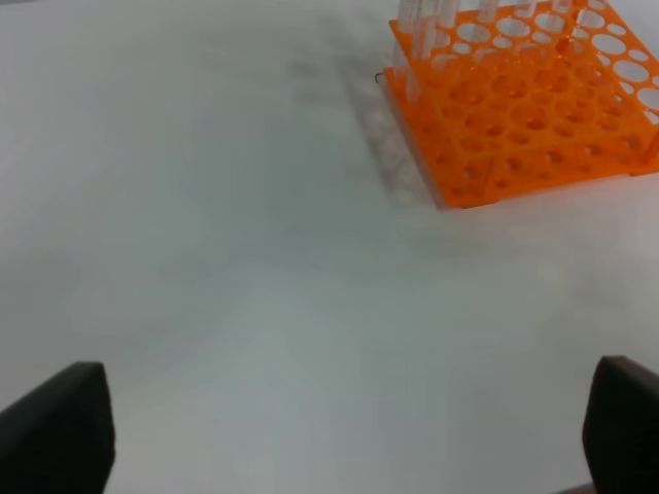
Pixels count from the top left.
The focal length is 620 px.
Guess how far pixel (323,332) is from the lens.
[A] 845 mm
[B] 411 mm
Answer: B
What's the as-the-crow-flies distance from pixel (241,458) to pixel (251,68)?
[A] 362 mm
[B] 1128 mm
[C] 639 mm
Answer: A
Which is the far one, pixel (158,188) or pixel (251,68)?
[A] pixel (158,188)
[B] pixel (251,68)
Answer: B
